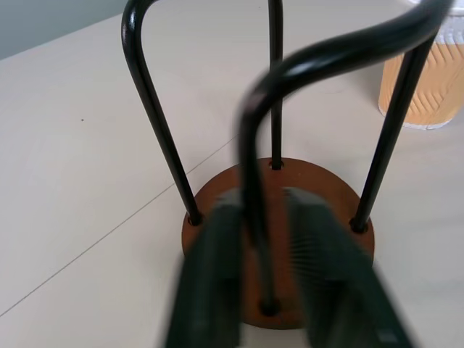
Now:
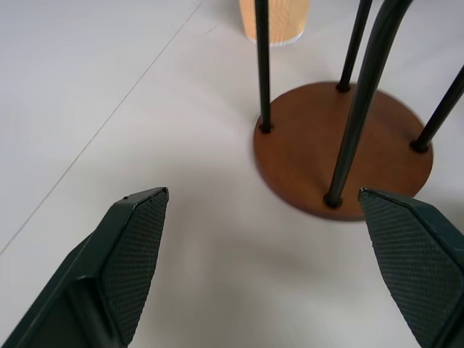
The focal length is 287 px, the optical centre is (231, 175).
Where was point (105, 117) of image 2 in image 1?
[207, 151]
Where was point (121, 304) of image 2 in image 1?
on the gripper
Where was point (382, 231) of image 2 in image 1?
on the gripper
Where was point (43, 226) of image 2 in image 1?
[114, 243]
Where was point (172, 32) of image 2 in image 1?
hidden
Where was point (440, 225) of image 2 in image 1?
on the gripper
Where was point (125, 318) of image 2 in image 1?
on the gripper
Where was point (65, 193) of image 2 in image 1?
[144, 217]
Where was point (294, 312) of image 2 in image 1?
out of view
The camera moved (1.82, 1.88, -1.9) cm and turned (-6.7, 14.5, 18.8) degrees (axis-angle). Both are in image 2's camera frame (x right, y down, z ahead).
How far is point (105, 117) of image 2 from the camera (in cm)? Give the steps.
In image 1: (207, 151)
Lens distortion: small
Corrected for the turn = (207, 151) rotated by (6.7, -14.5, -18.8) degrees = (118, 137)
Parallax in y = 137 - 117 = 20 px
Pixels from centre = 137 - 175 = -38 px
Depth = (focal length × move down - pixels from centre × move ahead) / parallax = (287 × 1.88 - (-38) × (-1.9)) / 20 = (539.56 - 72.2) / 20 = 467.36 / 20 = 23.4 cm
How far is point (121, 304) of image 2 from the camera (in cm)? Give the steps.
In image 1: it moves with the camera, so can't triangulate
Depth ≈ 6.6 cm
